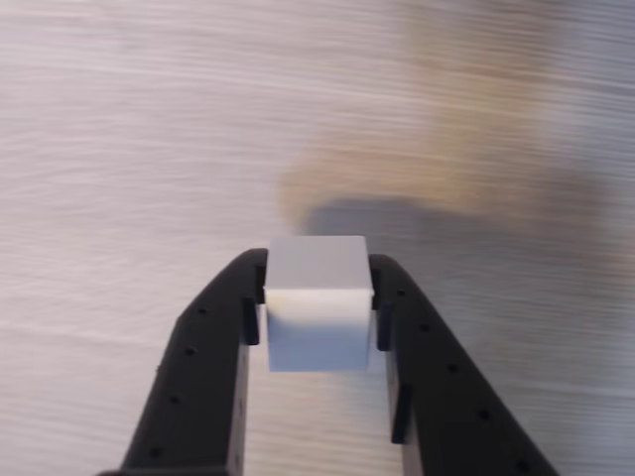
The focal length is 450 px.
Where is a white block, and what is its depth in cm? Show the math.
Location: (316, 304)
Opposite edges: (266, 303), (370, 303)
Apparent span = 370 - 266 = 104 px
True span ≈ 2.6 cm
Depth = focal length × true span / apparent span = 450 × 2.6 / 104 = 11.2 cm
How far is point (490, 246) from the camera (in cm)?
15.2
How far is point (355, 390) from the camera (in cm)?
16.9
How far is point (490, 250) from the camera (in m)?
0.15
